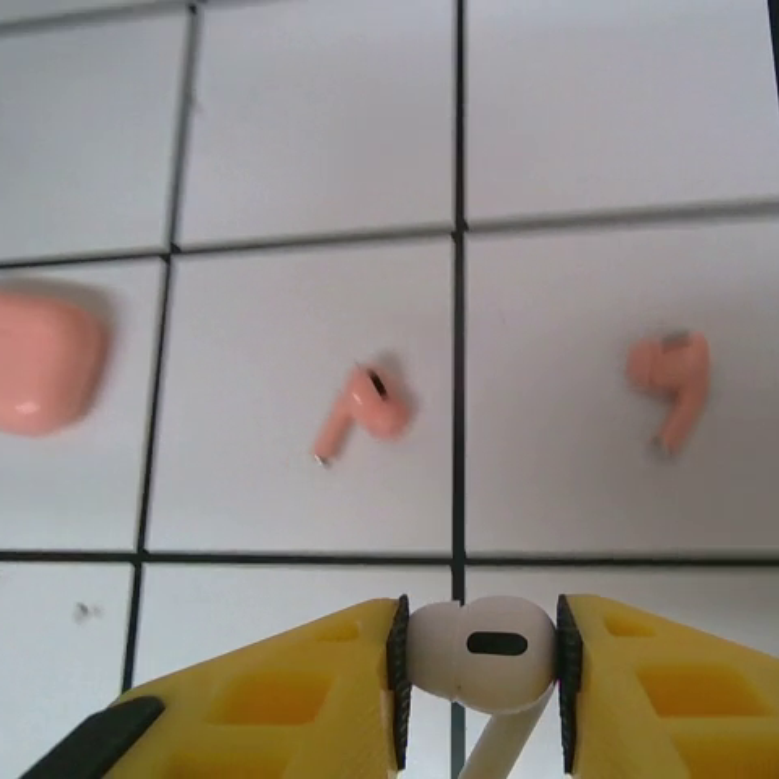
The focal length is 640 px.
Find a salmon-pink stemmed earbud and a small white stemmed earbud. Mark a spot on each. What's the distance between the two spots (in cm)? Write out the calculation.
Salmon-pink stemmed earbud: pixel (365, 411), depth ≈ 18.2 cm
Small white stemmed earbud: pixel (487, 645), depth ≈ 9.0 cm
Offset in the image plane ≈ 4.4 cm
Depth offset = 18.2 − 9.0 = 9.2 cm
Distance = √(offset in the image plane² + depth offset²) = √(4.4² + 9.2²) = 10.2 cm
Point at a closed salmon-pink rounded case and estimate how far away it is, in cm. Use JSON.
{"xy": [21, 359], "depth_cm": 19.6}
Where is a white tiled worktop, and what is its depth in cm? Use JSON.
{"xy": [633, 146], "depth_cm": 19.7}
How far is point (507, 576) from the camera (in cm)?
17.7
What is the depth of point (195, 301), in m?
0.210
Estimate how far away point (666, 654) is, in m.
0.071
